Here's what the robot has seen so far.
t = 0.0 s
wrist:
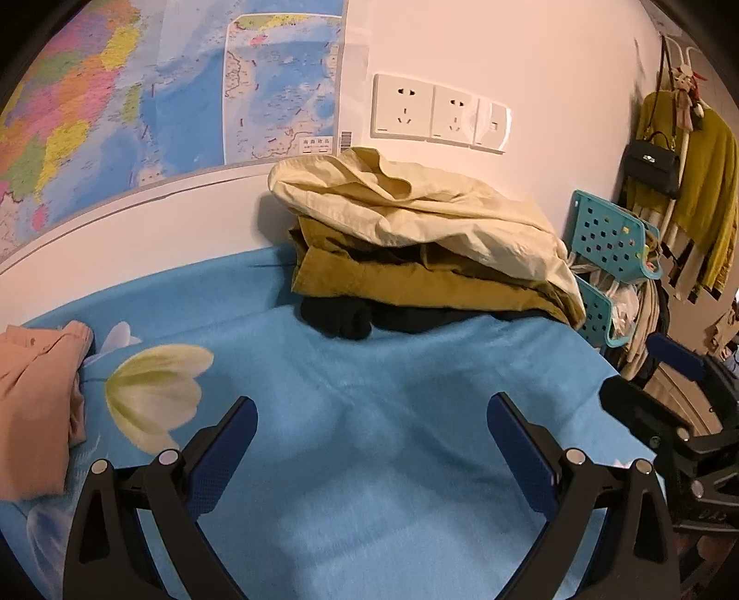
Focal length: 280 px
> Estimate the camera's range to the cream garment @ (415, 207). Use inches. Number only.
10.7
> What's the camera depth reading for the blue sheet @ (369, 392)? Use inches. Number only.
9.1
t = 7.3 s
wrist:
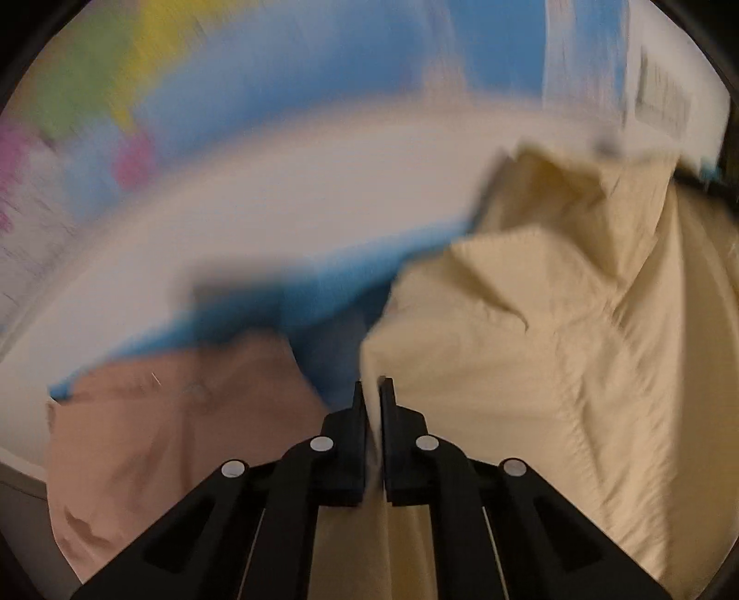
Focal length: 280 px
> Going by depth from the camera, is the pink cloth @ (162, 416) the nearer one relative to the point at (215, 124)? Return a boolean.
false
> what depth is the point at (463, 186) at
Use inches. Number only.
6.2
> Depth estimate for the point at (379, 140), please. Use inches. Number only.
4.8
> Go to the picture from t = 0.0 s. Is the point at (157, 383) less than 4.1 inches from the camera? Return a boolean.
false
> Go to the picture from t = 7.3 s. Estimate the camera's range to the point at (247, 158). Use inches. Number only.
4.2
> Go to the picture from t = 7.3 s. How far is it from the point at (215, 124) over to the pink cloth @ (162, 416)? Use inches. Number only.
7.3
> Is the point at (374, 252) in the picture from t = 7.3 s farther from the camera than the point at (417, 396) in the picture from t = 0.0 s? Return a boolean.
false
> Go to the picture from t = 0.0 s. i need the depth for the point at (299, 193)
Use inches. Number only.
10.1
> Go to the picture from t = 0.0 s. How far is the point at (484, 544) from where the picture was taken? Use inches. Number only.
5.1
